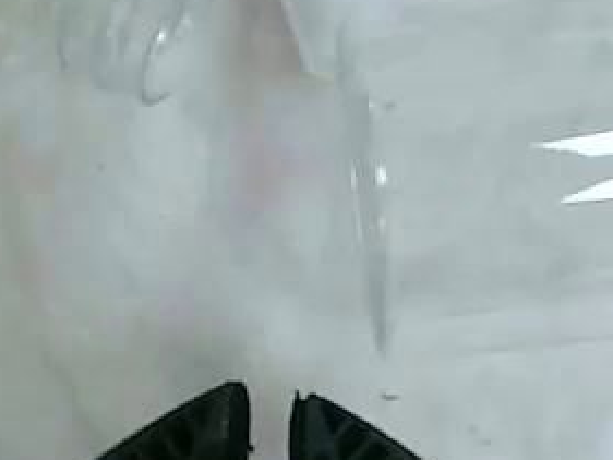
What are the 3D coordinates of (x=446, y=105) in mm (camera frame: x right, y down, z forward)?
(21, -18, 149)

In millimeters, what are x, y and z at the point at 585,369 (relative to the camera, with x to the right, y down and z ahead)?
(41, 20, 142)

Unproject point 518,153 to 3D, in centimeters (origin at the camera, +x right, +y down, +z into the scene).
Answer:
(3.1, -1.1, 14.7)

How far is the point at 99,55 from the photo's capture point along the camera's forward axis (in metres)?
0.154

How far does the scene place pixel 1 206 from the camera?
0.151 metres

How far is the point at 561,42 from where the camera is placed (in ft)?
0.492

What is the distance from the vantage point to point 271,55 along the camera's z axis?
0.153 metres

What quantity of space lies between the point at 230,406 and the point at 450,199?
0.045 metres

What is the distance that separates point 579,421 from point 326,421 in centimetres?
3.9

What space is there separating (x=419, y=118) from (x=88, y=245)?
53 mm

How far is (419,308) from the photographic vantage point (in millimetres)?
145

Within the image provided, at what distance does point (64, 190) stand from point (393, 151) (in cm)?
5.0

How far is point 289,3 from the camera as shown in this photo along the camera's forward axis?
0.463 feet

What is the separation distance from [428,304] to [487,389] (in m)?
0.015

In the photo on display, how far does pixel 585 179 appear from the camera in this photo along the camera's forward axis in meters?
0.146

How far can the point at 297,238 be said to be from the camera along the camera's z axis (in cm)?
14.8

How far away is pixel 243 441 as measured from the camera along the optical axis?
0.432 ft
